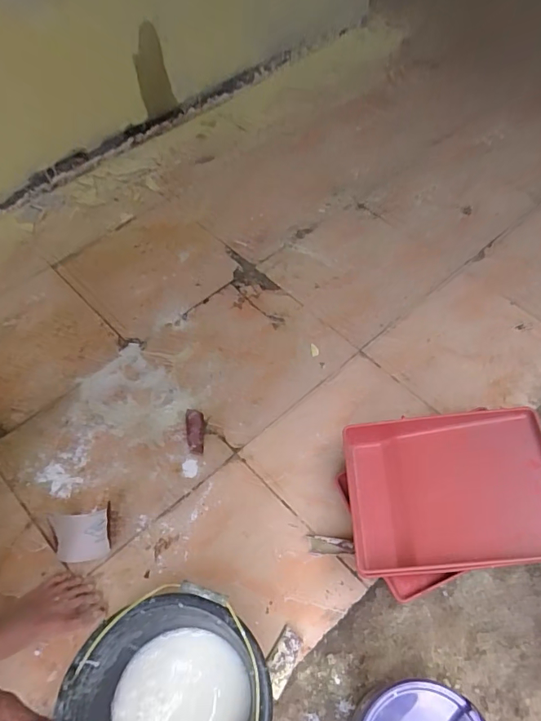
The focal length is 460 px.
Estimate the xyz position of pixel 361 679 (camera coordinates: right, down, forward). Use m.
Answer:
(0.159, 0.564, 0.721)

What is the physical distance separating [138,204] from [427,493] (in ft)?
4.024

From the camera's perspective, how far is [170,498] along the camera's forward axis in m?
0.951

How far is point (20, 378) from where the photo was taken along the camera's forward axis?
1.186 m

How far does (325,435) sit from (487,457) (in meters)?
0.354

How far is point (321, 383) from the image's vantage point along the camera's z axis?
110.4 cm

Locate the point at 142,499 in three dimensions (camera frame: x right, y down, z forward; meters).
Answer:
(-0.270, 0.298, 0.958)

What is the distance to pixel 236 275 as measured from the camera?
1328mm

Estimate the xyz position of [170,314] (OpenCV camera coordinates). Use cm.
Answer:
(-26.0, -11.0, 126.5)

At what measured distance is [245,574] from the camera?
0.853 m

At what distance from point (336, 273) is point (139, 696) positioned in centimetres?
106.5

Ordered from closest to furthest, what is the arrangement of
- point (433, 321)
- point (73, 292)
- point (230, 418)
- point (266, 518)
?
point (266, 518) < point (230, 418) < point (433, 321) < point (73, 292)

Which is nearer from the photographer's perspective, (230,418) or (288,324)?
(230,418)

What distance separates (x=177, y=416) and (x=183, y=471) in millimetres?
143

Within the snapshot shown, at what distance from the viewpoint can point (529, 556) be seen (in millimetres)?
691

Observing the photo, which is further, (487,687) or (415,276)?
(415,276)

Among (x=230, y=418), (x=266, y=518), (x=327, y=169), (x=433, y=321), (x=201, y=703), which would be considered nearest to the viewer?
(x=201, y=703)

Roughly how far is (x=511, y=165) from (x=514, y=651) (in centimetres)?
143.5

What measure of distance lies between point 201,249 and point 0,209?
667 mm

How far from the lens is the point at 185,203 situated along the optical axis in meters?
1.521

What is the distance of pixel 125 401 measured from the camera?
44.19 inches

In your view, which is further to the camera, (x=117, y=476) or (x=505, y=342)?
(x=505, y=342)

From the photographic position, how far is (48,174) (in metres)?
1.618
